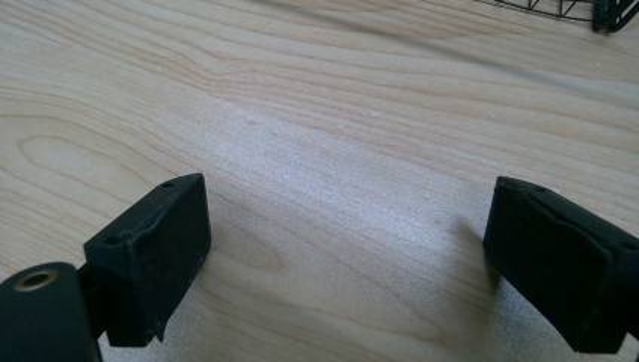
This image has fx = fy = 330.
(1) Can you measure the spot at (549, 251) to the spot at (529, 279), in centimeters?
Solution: 0.9 cm
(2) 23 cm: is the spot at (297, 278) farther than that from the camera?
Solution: no
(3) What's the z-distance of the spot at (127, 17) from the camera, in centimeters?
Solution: 14.6 cm
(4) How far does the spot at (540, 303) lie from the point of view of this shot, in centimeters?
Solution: 7.2 cm
